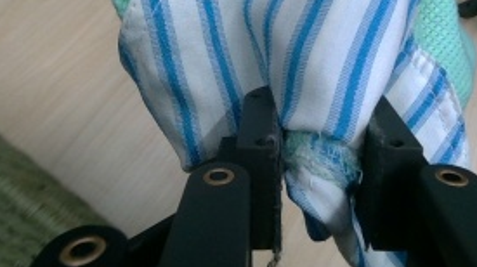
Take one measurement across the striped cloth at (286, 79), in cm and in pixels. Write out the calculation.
Physical size ≈ 8.1 cm
Opposite edges: (134, 79), (448, 79)
Size in the image = 448 − 134 = 314 px
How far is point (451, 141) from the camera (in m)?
0.10
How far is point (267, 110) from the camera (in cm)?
8.9
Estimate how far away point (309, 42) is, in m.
0.08
